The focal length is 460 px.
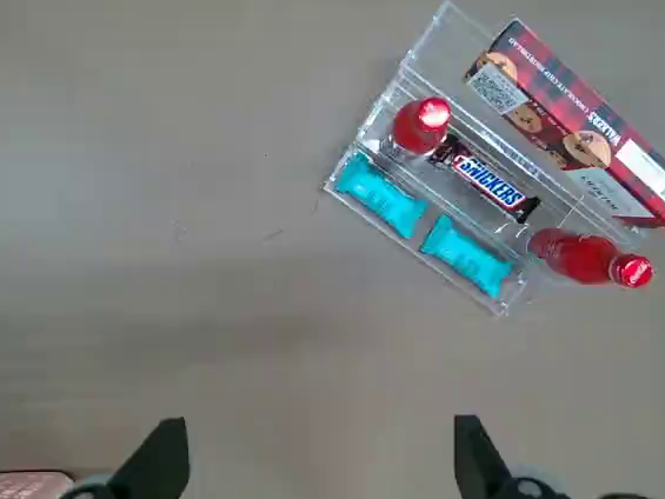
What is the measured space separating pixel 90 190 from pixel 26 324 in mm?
220

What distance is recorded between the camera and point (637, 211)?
0.419 metres

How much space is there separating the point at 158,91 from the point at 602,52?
598 mm

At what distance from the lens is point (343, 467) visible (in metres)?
0.683

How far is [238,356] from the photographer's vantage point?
666 millimetres

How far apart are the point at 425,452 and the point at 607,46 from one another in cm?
62.8

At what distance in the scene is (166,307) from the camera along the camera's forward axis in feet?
2.166

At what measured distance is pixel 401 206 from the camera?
589 millimetres

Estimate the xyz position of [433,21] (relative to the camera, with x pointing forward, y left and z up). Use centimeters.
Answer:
(46.9, -10.5, 23.5)

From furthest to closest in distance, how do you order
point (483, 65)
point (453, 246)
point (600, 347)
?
point (600, 347) > point (453, 246) > point (483, 65)

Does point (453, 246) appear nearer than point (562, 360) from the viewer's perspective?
Yes

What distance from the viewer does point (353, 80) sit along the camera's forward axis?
0.613m

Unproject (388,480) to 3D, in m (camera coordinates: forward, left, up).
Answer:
(0.683, -0.087, -0.354)

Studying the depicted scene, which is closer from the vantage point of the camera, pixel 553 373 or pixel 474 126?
pixel 474 126

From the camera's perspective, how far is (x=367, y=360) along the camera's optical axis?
66.1 centimetres

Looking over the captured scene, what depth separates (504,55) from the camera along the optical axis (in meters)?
0.384

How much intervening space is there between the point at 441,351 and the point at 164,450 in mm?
580

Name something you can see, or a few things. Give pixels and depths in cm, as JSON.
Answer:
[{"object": "red-and-white snack box", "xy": [584, 122], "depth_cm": 38.8}]
